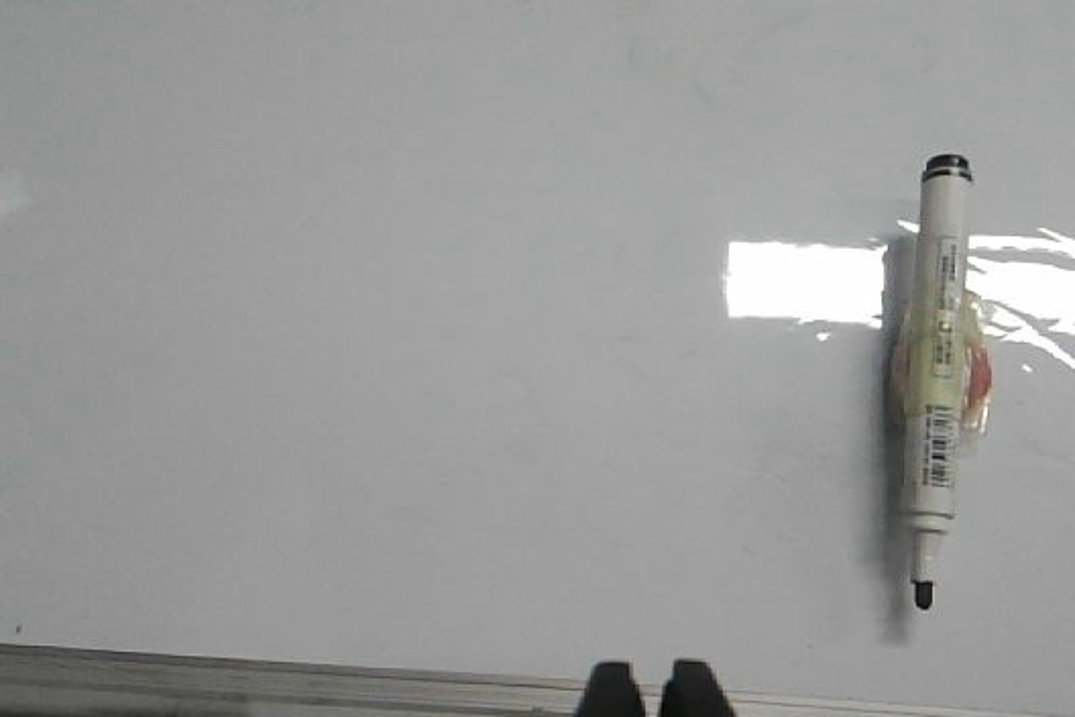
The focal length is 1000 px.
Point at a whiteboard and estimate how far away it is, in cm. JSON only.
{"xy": [444, 335], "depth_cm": 31.6}
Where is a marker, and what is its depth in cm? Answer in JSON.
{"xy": [939, 320], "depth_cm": 29.6}
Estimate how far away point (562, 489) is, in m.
0.30
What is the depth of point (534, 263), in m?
0.32
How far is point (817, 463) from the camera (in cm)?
30.8
